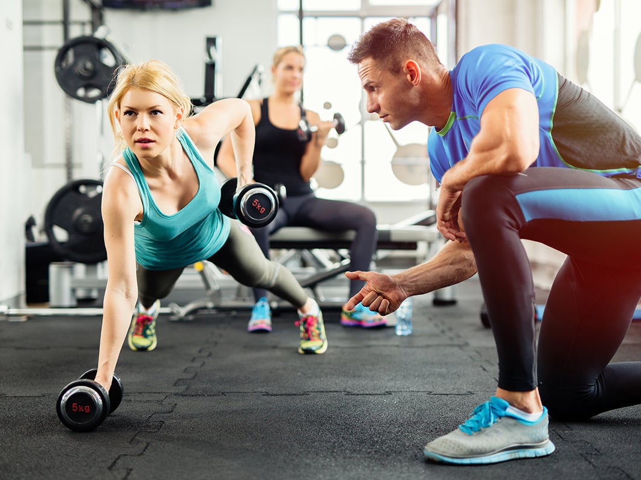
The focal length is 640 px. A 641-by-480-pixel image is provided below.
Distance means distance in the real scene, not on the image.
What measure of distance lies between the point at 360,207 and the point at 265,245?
0.54m

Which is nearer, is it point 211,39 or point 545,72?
point 545,72

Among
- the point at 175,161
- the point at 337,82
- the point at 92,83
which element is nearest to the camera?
the point at 175,161

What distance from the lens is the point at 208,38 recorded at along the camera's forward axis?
3.67m

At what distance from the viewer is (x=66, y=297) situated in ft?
12.4

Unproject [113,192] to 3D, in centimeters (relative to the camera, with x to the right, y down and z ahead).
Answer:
(-49, -11, 151)

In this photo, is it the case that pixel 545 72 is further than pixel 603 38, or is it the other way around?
pixel 603 38

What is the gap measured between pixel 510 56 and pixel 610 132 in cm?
27

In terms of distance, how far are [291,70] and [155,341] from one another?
56.1 inches

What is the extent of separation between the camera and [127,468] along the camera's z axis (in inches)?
47.3

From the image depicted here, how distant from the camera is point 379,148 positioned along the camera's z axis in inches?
262

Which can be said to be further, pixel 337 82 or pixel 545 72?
pixel 337 82

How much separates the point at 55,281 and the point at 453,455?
310 cm

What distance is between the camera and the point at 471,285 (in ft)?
16.7

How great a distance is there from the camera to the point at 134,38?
584 centimetres

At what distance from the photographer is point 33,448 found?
1329mm

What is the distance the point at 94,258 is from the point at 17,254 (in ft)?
2.12

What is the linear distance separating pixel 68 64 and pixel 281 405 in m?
2.76

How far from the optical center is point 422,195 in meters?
6.72

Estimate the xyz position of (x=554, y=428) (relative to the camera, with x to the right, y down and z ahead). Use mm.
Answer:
(529, 425, 1435)

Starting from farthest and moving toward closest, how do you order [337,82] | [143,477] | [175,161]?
[337,82], [175,161], [143,477]

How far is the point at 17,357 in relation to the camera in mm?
2355

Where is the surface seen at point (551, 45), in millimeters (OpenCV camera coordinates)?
(1728, -1451, 4744)
